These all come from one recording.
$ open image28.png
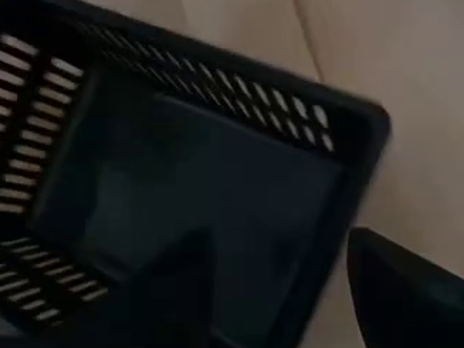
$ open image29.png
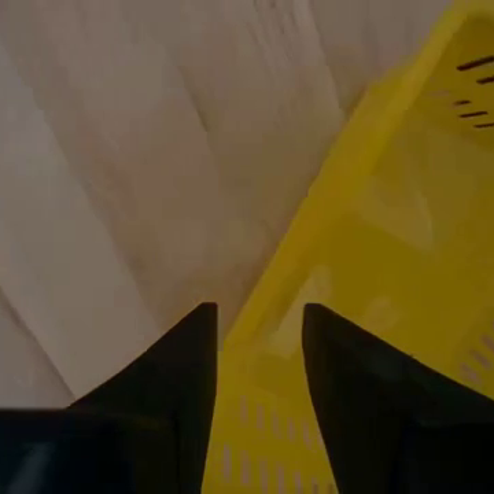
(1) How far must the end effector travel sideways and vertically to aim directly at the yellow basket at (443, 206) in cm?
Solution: 8.2 to the right / 0.9 up
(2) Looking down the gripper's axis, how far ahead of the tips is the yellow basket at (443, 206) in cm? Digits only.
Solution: 8.8
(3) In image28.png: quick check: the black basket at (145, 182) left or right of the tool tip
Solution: left
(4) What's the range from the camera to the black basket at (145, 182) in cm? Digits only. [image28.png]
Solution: 19.7
